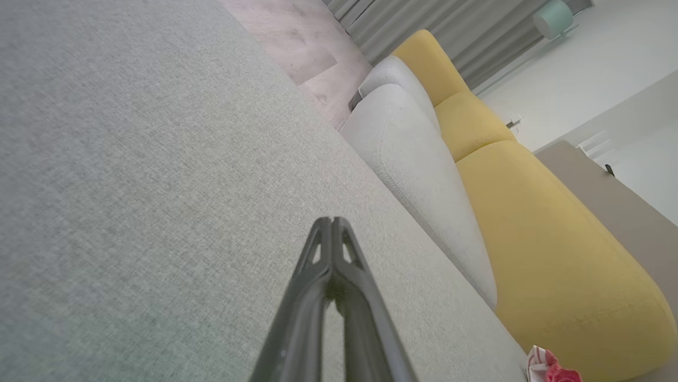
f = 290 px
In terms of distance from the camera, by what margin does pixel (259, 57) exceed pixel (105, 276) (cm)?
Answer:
23.4 centimeters
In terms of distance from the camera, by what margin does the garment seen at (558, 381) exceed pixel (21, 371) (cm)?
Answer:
31.3 centimeters
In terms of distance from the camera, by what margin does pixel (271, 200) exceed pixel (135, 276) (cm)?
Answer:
8.5 centimeters
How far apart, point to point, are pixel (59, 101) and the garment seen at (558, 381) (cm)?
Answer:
60.9 centimeters
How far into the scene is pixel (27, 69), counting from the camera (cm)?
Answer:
12.5 centimeters
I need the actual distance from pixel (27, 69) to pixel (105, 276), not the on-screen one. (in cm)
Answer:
10.8 centimeters
